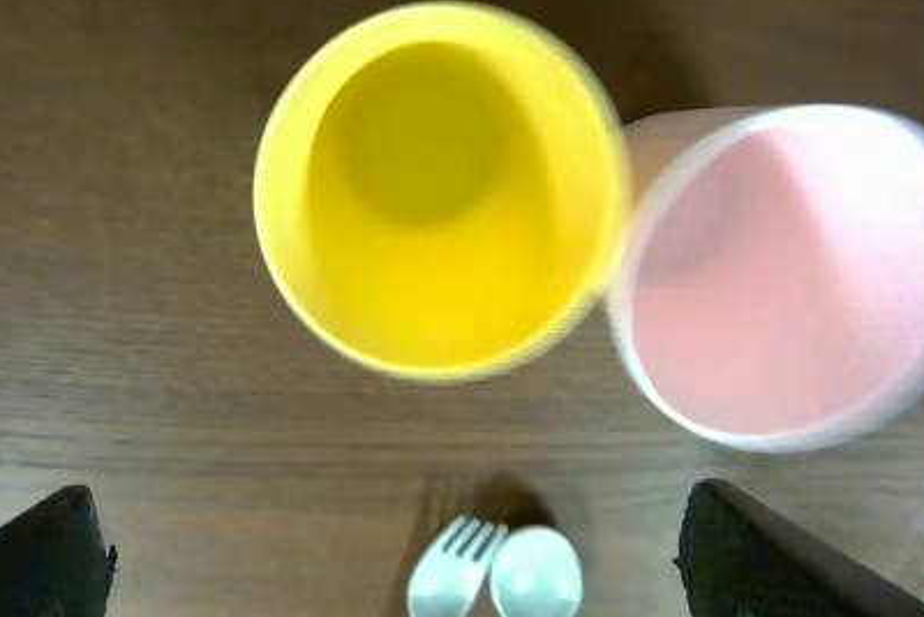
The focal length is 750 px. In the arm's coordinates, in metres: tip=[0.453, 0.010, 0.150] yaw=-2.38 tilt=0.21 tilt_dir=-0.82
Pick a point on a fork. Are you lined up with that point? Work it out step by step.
Fork: pixel (449, 576)
Spot straight below the gripper: (399, 311)
Offset right in the image ~ 0.018 m
Offset up in the image ~ -0.125 m
Image right, in the arm's axes = (cos(yaw), sin(yaw)) = (cos(-2.38), sin(-2.38)) = (-0.724, -0.690)
Image up, in the arm's axes = (-sin(yaw), cos(yaw)) = (0.690, -0.724)
Move = offset right * image right + offset up * image up = 0.018 * (-0.724, -0.690) + (-0.125) * (0.690, -0.724) = (-0.099, 0.078) m
New position = tip + move = (0.453, 0.010) + (-0.099, 0.078) = (0.354, 0.088) m
Length of the move = sqrt((-0.099)**2 + 0.078**2) = 0.126 m
Lined up (within 0.02 m)? 0.126 >= 0.02, so no
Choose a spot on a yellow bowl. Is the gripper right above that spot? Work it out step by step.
Yellow bowl: pixel (442, 176)
Spot straight below the gripper: (399, 311)
Offset right in the image ~ 0.012 m
Offset up in the image ~ 0.023 m
Image right, in the arm's axes = (cos(yaw), sin(yaw)) = (cos(-2.38), sin(-2.38)) = (-0.724, -0.690)
Image up, in the arm's axes = (-sin(yaw), cos(yaw)) = (0.690, -0.724)
Move = offset right * image right + offset up * image up = 0.012 * (-0.724, -0.690) + 0.023 * (0.690, -0.724) = (0.007, -0.025) m
New position = tip + move = (0.453, 0.010) + (0.007, -0.025) = (0.460, -0.015) m
Length of the move = sqrt(0.007**2 + (-0.025)**2) = 0.026 m
Lined up (within 0.02 m)? 0.026 >= 0.02, so no
